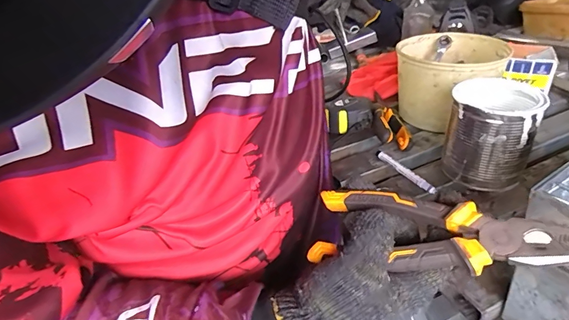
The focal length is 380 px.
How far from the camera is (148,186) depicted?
9.62 inches

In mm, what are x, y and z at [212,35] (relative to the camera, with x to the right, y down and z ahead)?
(-42, -73, 221)

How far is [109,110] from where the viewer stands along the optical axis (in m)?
0.202

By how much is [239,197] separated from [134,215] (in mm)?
82

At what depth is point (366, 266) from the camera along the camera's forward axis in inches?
10.08

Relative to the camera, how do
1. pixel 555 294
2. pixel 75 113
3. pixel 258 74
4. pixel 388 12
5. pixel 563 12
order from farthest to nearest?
pixel 388 12 > pixel 563 12 > pixel 555 294 > pixel 258 74 > pixel 75 113

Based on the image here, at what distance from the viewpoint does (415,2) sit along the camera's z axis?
79.3 centimetres

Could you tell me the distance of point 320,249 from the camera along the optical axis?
0.308 m

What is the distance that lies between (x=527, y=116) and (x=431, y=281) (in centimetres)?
24.9

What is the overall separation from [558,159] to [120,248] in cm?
55.3

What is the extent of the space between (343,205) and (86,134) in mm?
210

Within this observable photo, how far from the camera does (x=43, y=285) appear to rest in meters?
0.263

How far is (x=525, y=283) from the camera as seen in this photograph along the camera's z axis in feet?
1.003

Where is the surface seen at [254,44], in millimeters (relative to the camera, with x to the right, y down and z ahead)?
(-20, -75, 244)

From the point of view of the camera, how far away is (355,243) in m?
0.267

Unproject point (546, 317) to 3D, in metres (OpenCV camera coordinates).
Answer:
(0.209, 0.125, 0.299)

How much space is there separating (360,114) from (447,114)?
12.7cm

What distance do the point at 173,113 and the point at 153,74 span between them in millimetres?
26

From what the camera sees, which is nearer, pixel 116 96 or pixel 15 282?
pixel 116 96

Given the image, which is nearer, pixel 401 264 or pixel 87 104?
pixel 87 104

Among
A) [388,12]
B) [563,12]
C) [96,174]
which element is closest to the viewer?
[96,174]

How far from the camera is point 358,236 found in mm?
271

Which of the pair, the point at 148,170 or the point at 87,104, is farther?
the point at 148,170
